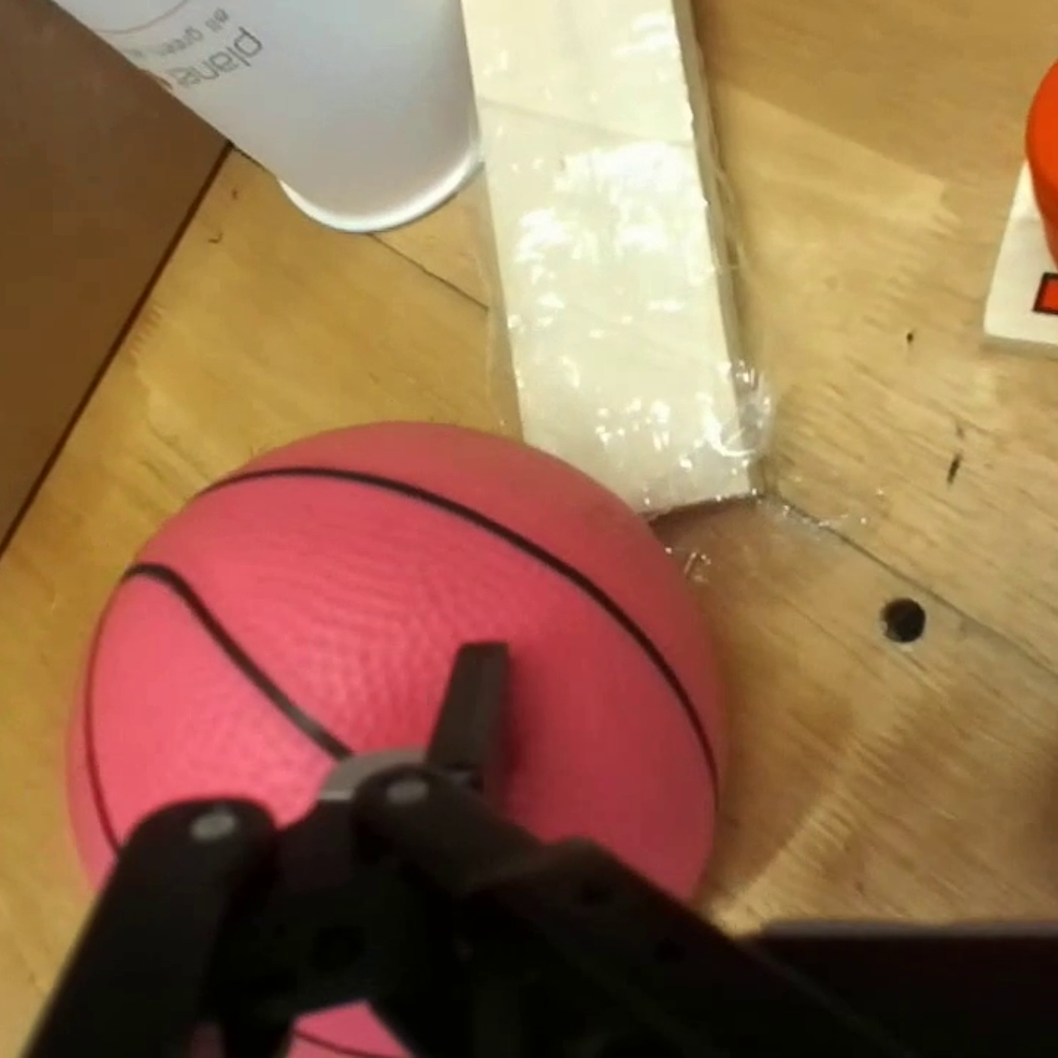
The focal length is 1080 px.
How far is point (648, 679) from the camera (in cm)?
17.4
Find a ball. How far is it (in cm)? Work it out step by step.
Pixel: (400, 541)
Opposite edges: (90, 649), (715, 663)
Apparent size = sqrt((715 - 90)**2 + (663 - 649)**2) = 625 px
True size ~ 10.3 cm
Distance from the camera = focal length * true size / apparent size = 1080 * 10.3 / 625 = 17.8 cm
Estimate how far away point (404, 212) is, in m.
0.29
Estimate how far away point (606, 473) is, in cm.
23.6
